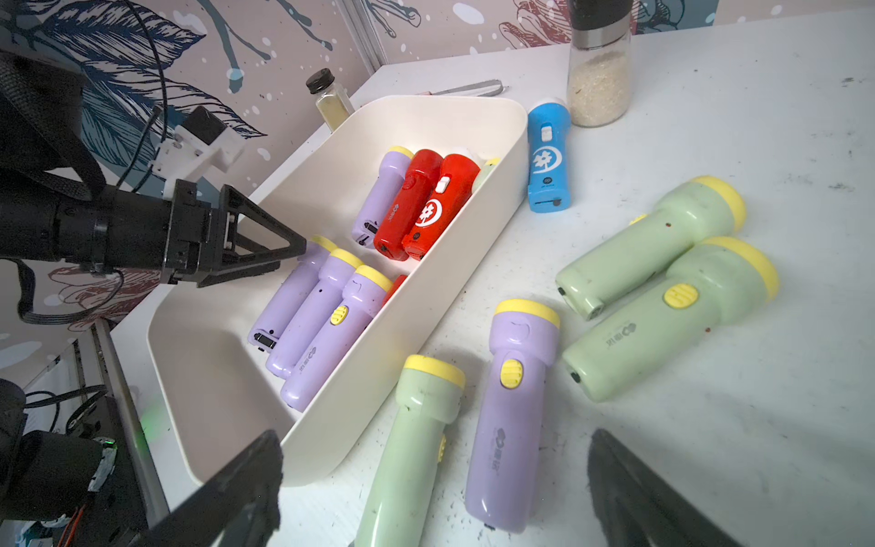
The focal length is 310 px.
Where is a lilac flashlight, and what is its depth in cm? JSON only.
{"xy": [524, 337], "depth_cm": 19.5}
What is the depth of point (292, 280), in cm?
31.5
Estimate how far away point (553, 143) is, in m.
0.301
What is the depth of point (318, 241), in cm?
33.1
